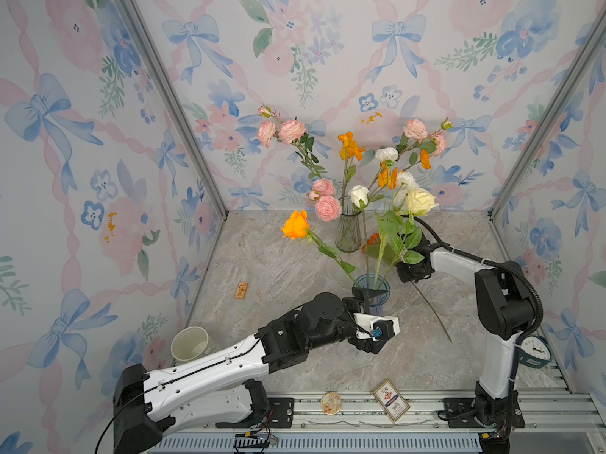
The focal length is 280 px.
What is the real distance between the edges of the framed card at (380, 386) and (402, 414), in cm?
8.6
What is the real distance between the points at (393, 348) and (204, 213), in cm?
87.7
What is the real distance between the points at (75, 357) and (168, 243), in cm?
38.6
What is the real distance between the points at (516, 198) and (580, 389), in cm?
67.6
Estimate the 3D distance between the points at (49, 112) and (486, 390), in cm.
104.4
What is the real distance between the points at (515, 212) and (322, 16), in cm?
96.7
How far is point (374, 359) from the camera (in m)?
0.849
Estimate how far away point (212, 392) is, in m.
0.466
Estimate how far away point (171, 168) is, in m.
0.910
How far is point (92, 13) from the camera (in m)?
0.617
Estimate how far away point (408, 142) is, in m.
0.868
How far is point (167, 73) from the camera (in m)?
0.831
